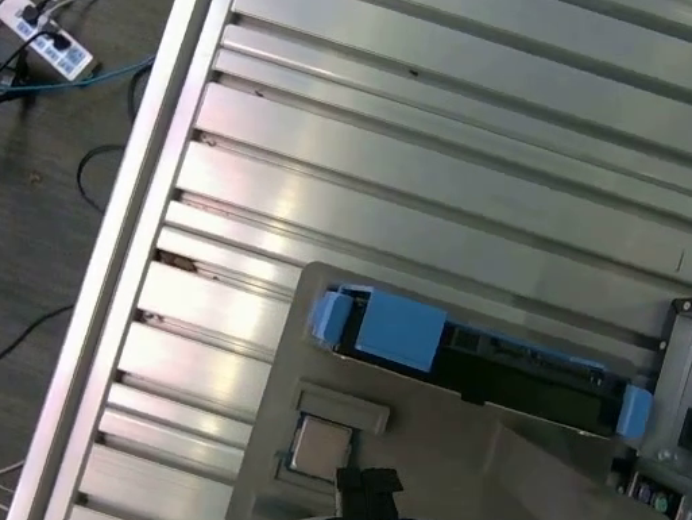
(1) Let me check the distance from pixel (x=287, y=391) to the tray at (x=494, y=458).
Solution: 13 centimetres
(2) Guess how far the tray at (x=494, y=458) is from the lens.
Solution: 32 centimetres
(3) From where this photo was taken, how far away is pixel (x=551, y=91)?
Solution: 35 centimetres
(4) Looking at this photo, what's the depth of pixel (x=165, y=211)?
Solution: 34 centimetres
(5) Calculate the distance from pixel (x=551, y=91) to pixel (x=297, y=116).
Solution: 16 centimetres
